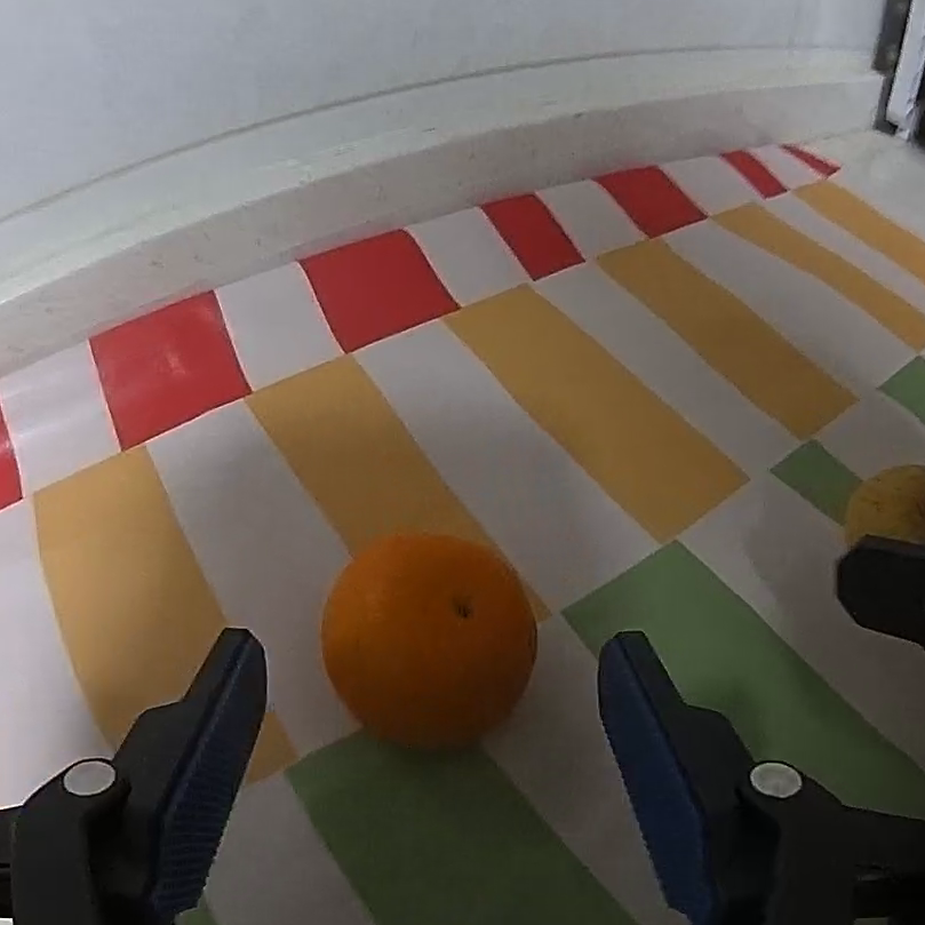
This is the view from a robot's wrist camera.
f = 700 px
<question>How far does the orange @ (429, 624) lie from the point of view of this shot, in inches? Leave out the unit.</question>
<answer>4.6</answer>
<question>How far does the small yellow-brown fruit @ (911, 505) lie from the point of view of this shot, in inches? Leave out the unit.</question>
<answer>4.4</answer>
<question>Set the gripper width for the orange @ (429, 624): how wide is it, in inches? Leave out the unit.</question>
<answer>1.5</answer>
